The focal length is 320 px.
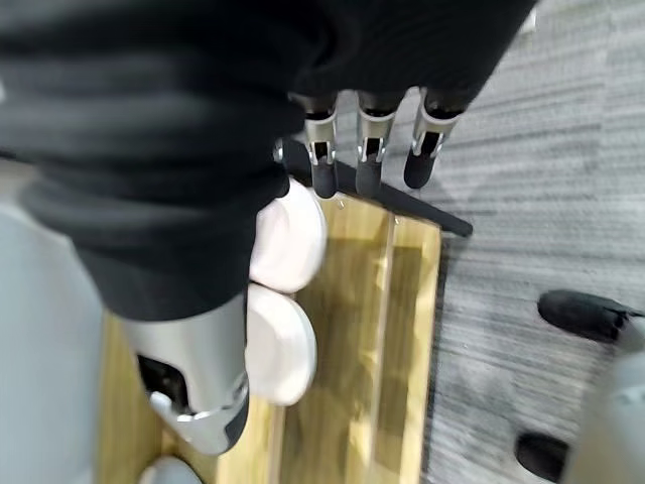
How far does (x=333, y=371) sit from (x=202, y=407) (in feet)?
1.331

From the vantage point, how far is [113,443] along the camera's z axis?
0.374 metres

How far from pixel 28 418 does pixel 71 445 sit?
0.059 meters

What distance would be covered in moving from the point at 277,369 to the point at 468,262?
478 mm

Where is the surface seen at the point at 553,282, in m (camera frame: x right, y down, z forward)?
(0.399, 0.041, 0.516)

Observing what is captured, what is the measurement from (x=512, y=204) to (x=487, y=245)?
0.082 m

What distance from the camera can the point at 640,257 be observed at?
451mm

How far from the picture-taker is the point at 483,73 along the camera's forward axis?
72mm

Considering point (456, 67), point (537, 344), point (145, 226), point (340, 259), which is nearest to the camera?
point (145, 226)

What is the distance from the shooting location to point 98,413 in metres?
0.372

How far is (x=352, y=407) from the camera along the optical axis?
0.426 meters

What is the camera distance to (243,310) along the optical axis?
65 millimetres

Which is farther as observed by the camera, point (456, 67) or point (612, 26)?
point (612, 26)

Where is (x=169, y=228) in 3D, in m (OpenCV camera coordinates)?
(-0.020, -0.004, 0.046)

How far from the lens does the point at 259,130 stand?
1.88 inches

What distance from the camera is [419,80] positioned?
0.069 meters

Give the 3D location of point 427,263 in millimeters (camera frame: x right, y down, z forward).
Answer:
(209, 10, 556)

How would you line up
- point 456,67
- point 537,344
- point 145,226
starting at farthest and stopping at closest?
point 537,344, point 456,67, point 145,226

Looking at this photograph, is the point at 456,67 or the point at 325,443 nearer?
the point at 456,67

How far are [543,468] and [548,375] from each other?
0.460ft

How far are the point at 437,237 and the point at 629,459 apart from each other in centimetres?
44.2

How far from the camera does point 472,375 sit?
0.587 metres
